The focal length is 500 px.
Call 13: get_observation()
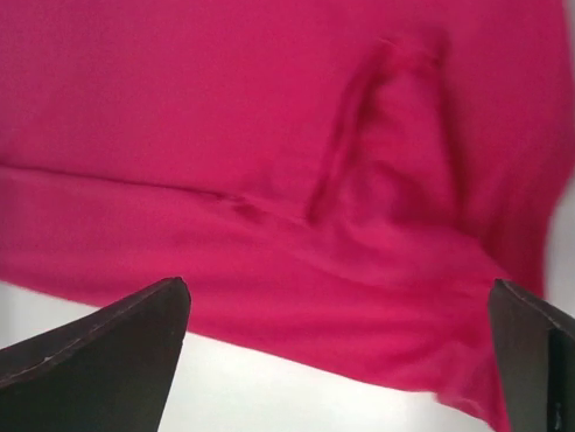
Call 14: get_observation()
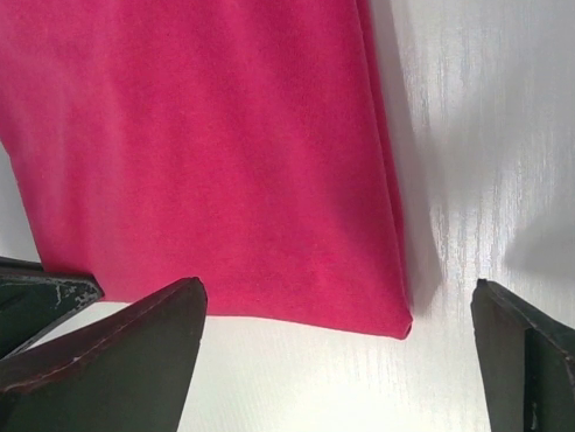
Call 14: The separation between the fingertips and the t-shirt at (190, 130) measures 8.7 centimeters.
